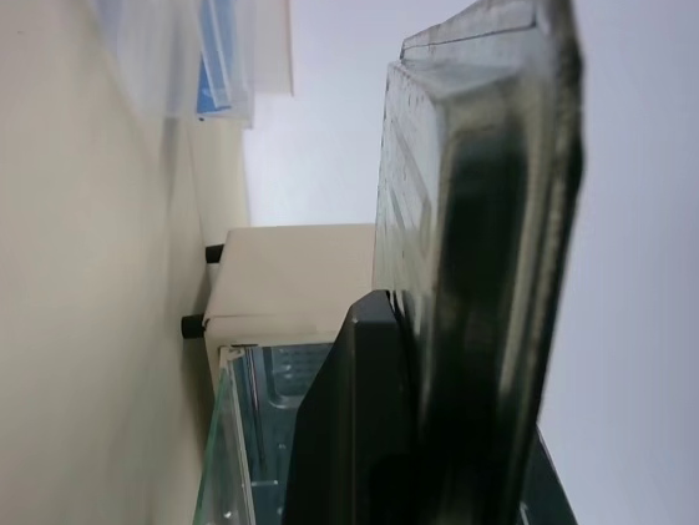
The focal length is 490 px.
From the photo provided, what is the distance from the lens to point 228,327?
0.306 metres

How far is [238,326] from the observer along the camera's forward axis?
307 millimetres

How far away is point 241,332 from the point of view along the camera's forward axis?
0.307m

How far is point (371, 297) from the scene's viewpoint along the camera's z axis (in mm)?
86

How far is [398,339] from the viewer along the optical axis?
0.226 feet
